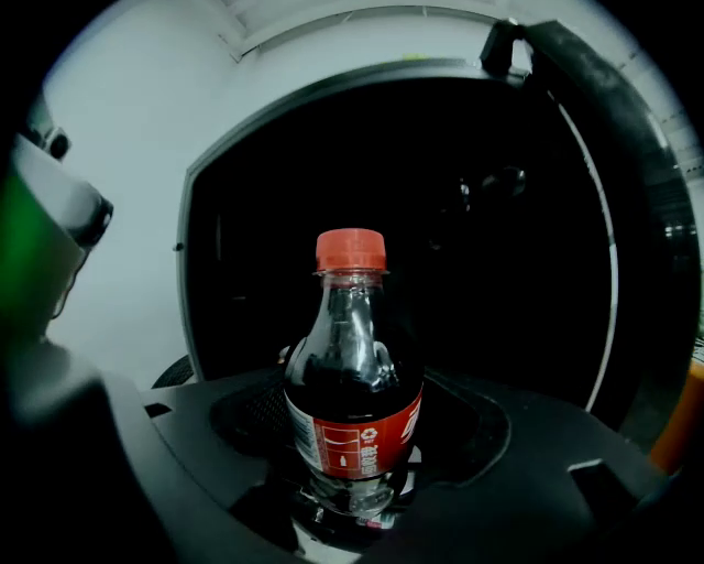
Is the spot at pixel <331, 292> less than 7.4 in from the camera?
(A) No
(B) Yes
(B) Yes
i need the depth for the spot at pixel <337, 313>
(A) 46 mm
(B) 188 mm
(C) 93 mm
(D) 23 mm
(C) 93 mm
